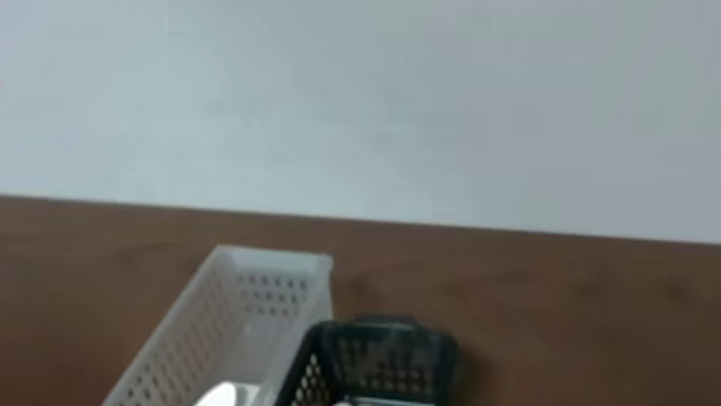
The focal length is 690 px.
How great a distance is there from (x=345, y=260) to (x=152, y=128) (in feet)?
0.913

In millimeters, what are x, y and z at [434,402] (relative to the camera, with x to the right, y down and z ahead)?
(65, 174, 590)

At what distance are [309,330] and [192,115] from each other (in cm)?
34.7

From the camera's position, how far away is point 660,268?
70.1 centimetres

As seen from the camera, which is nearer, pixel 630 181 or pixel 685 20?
pixel 685 20

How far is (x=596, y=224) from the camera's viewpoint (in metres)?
0.748

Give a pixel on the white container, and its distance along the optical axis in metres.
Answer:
(192, 339), 0.635 metres

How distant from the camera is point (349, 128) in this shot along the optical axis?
2.521ft

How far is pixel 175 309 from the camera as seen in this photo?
24.74 inches

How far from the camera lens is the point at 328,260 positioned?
65.3 cm

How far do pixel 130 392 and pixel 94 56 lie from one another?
0.412 m

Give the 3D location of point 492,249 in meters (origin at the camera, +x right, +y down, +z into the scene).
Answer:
(0.150, 0.053, 0.768)

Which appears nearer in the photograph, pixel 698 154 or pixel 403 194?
pixel 698 154

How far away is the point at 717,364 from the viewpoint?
1.940 ft

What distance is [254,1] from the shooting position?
70.9 cm

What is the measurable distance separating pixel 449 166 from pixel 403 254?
0.113 m

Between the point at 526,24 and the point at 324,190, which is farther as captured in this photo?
the point at 324,190

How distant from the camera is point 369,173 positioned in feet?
2.622

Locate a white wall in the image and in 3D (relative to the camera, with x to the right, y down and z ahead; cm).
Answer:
(458,73), at (9.9, -12.9, 68.7)
